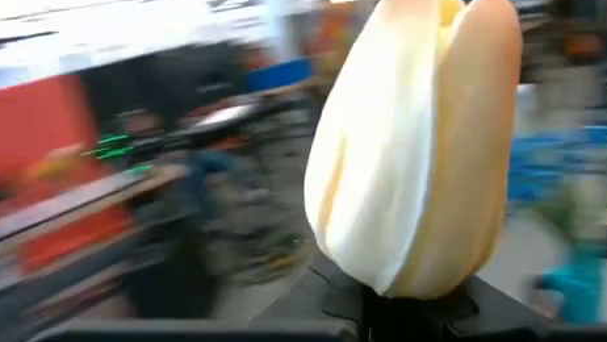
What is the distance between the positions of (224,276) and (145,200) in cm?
74.1

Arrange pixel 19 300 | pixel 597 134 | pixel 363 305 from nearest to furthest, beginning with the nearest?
pixel 363 305 < pixel 597 134 < pixel 19 300

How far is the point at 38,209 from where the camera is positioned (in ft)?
8.40

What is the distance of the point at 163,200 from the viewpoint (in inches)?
111.70

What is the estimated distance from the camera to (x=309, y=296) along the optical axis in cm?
6.5

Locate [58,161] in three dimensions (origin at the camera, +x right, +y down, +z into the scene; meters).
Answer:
(-1.488, -0.062, 2.698)

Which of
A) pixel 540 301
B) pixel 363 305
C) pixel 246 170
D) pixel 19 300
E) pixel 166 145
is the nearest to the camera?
pixel 363 305

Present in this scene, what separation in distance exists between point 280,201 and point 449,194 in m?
3.90

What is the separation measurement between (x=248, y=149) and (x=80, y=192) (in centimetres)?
135.7

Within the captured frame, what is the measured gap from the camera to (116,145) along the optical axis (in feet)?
9.53

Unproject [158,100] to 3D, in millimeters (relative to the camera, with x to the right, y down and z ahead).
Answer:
(-1061, -519, 3200)

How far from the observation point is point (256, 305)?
2546mm

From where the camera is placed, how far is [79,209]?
2401 mm

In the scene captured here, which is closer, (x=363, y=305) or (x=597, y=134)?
(x=363, y=305)

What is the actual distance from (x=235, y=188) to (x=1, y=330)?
5.863 ft

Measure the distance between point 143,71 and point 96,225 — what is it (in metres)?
1.15

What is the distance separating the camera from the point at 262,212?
147.77 inches

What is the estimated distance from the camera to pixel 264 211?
3768 mm

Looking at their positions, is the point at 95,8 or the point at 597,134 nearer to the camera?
the point at 597,134

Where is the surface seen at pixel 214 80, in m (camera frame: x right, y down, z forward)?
(-0.659, -0.677, 3.233)

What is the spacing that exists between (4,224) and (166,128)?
3.807ft

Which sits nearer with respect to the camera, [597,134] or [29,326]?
[597,134]

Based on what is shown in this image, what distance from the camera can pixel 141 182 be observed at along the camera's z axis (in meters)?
2.59
